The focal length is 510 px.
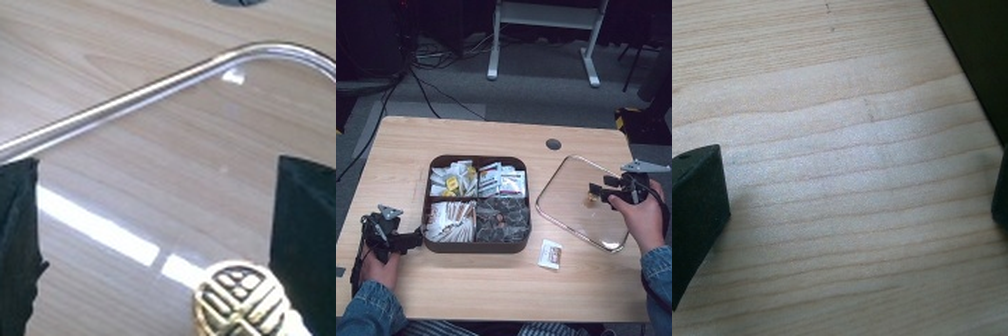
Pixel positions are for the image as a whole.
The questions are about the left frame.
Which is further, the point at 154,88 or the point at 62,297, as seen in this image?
the point at 154,88

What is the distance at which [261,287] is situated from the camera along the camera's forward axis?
192 mm

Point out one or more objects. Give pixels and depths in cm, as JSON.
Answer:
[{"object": "small gold knob", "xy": [238, 306], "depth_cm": 18.6}]

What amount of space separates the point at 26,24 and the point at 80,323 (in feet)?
0.61

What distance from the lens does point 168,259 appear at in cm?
21.6

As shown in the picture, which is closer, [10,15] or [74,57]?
[74,57]

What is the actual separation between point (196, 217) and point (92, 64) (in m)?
0.11

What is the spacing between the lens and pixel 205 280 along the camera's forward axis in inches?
7.62

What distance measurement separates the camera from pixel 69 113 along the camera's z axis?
261 mm

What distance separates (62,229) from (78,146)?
45mm

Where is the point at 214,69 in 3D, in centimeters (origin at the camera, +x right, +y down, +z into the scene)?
(2.5, -5.4, 28.0)

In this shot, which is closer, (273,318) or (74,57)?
(273,318)

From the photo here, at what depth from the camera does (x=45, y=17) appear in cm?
30.4

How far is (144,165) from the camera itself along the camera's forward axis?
24.3 cm

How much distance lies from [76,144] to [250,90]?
9.5 cm

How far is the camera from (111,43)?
0.29 m

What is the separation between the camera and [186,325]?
0.659 feet

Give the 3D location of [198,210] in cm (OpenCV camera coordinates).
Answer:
(1.3, 1.9, 23.0)
